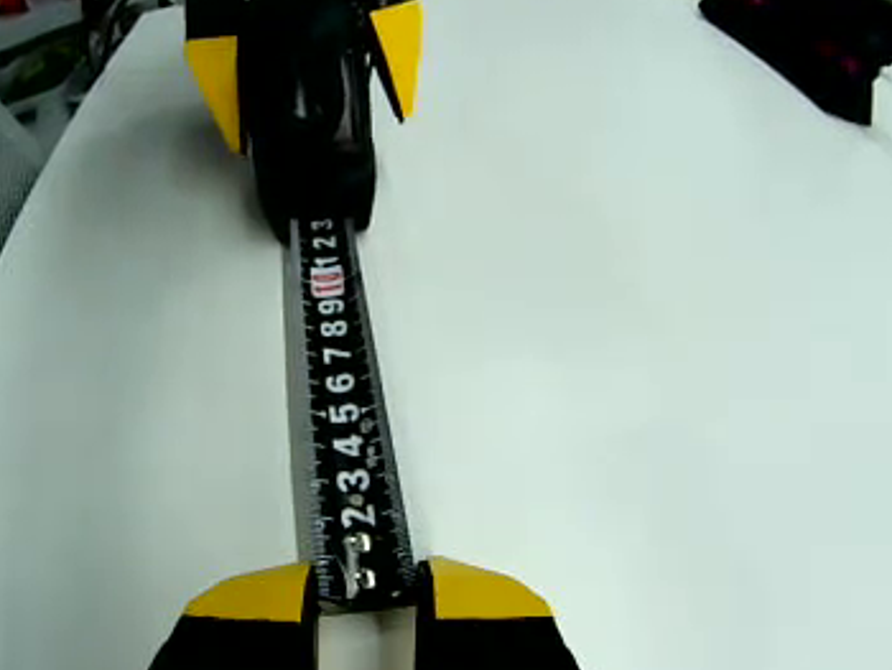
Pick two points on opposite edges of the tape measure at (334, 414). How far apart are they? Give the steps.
Actual span ≈ 2.5 cm
Edges: (294, 422), (382, 406)
Apparent span = sqrt((382 - 294)^2 + (422 - 406)^2) = 89 px
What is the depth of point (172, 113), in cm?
29.2
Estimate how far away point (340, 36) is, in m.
0.18
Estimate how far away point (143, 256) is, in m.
0.21
